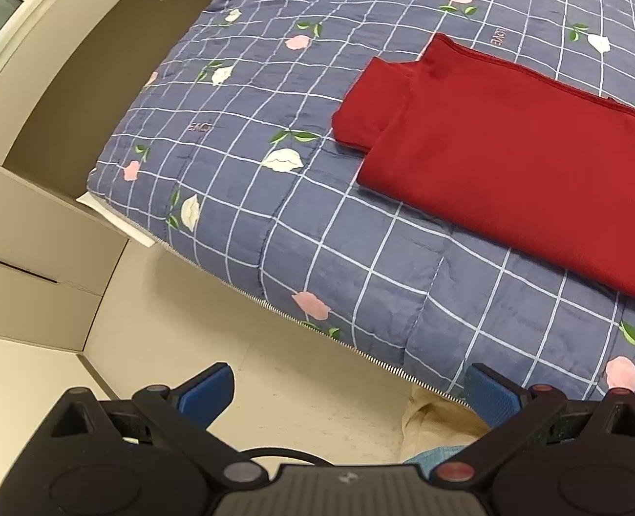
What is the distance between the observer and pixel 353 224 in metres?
0.426

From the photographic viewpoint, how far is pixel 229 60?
62.8 centimetres

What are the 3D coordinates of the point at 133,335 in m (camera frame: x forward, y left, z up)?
(1.200, 0.690, -0.275)

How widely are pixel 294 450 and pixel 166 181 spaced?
76.4 centimetres

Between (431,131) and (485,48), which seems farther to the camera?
(485,48)

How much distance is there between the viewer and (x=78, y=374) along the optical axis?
111.8 cm

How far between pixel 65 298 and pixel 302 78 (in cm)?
120.6

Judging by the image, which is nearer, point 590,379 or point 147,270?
point 590,379

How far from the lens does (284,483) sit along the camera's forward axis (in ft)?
0.181

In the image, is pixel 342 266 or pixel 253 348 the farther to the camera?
pixel 253 348

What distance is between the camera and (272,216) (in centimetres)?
47.0

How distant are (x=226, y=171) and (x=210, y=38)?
422mm

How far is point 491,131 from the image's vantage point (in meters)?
0.378

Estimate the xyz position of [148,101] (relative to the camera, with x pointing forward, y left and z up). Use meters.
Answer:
(0.681, 0.376, 0.344)

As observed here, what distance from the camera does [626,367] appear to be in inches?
10.30

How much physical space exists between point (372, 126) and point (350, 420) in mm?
740

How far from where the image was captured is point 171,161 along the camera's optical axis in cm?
57.5
